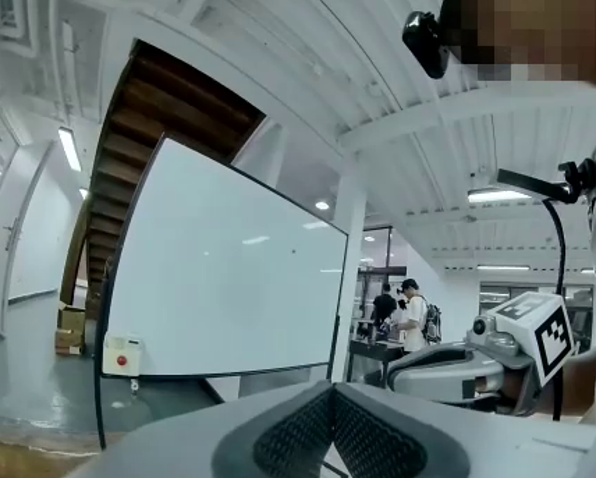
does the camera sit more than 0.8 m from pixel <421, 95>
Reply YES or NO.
YES
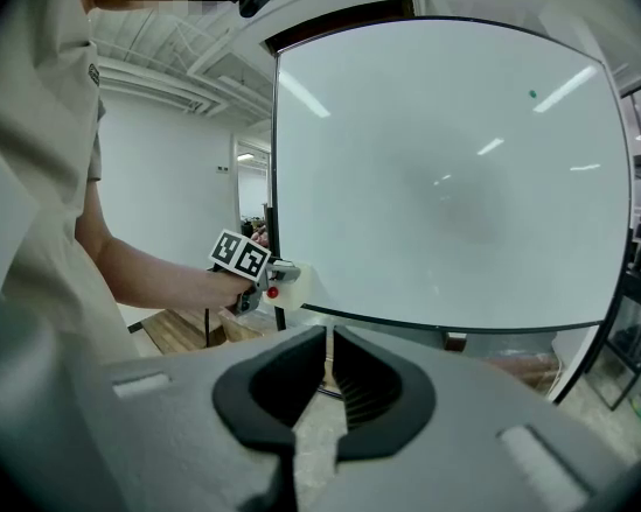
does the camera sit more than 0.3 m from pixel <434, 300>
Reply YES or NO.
YES
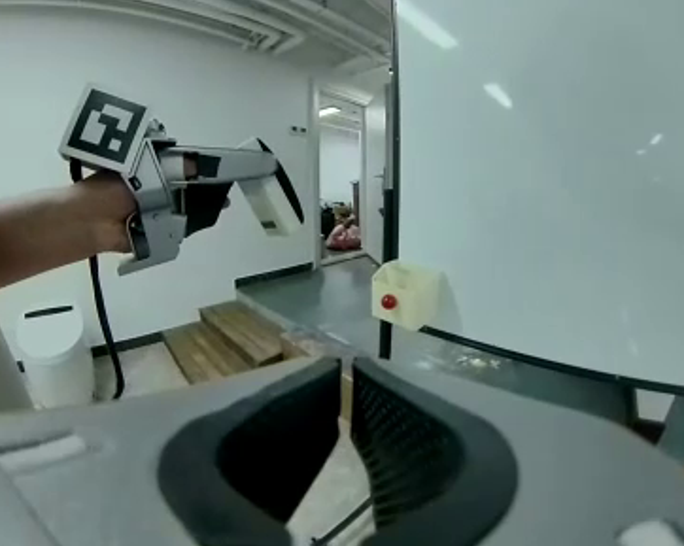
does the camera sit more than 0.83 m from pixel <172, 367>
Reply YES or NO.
YES
